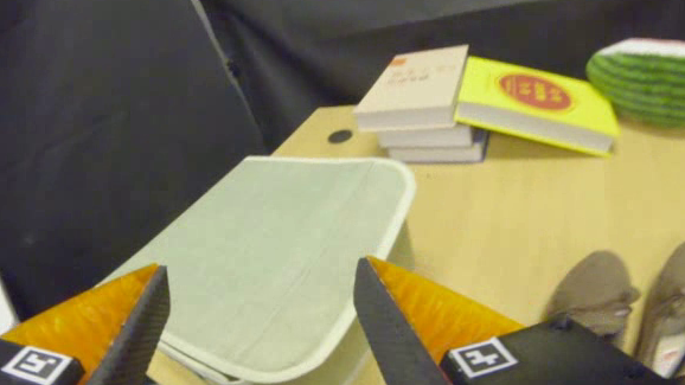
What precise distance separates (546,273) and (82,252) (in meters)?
1.104

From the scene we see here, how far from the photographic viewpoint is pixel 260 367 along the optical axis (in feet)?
0.772

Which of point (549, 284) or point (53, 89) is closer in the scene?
point (549, 284)

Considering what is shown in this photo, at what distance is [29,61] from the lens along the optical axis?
2.283 feet

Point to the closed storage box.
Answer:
[273,261]

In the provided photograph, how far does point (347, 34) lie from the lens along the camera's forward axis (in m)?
0.904

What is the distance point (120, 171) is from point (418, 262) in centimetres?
86.0

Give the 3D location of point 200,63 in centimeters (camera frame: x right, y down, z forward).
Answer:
(-40.4, -42.4, 100.8)

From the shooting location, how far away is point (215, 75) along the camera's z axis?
104.8 cm

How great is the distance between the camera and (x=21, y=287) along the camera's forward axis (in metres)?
0.826

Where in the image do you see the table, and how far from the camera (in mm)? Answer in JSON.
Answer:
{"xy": [551, 200], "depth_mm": 489}

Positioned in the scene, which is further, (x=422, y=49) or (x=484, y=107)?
(x=422, y=49)

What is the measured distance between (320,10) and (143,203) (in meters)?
0.790

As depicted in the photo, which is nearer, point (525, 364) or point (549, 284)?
point (525, 364)

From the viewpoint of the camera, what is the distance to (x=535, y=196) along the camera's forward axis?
0.510 meters

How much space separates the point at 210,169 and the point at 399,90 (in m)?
0.694

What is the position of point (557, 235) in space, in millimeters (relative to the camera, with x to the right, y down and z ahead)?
(275, 75, 438)

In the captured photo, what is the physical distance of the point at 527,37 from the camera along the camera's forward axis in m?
0.734

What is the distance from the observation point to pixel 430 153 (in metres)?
0.654
